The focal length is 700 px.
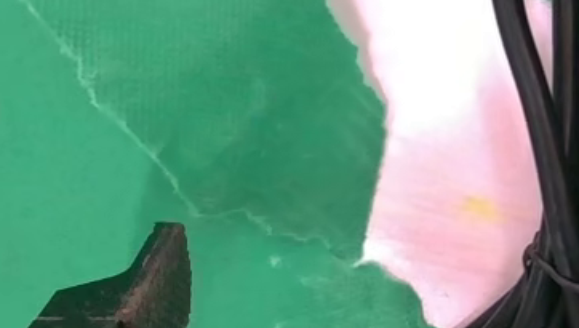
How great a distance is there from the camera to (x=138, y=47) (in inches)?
7.66

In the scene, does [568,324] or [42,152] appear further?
[42,152]

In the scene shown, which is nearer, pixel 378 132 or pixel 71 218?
pixel 378 132

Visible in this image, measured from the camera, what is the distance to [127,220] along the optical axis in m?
0.217

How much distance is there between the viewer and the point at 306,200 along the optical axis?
0.180 meters

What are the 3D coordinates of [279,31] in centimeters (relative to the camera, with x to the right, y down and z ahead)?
(-0.2, -3.2, 17.3)

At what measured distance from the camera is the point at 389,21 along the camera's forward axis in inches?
6.31

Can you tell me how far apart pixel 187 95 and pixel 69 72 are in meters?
0.046

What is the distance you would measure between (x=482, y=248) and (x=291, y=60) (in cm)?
6.5

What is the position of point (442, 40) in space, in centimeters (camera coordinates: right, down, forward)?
(3.5, -2.8, 15.5)

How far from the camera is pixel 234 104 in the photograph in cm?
18.3

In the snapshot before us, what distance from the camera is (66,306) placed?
12.9 cm

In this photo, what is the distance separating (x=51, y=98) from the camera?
0.730ft

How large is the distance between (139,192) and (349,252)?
7.0cm

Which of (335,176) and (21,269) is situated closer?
(335,176)

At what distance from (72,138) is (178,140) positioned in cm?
4.6

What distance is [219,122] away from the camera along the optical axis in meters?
0.186

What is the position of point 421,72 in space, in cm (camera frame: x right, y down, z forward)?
(3.0, -2.1, 15.9)

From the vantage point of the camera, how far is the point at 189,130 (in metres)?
0.192

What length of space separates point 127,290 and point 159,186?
7.7 centimetres

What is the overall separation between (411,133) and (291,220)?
41 millimetres
